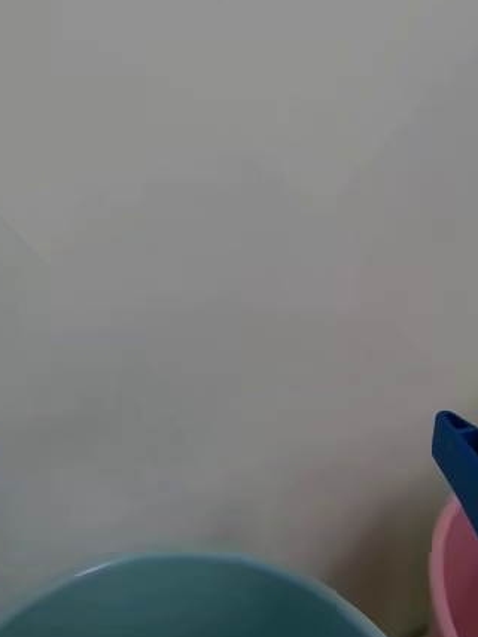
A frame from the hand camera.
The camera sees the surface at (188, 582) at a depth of 0.231 m.
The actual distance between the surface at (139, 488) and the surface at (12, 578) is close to 0.059 m.
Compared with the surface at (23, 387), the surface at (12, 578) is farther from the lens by 0.033 m.
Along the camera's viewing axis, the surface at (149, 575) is 0.228 m out.
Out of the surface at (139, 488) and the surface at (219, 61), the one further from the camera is the surface at (139, 488).
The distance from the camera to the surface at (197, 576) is 0.230 m.
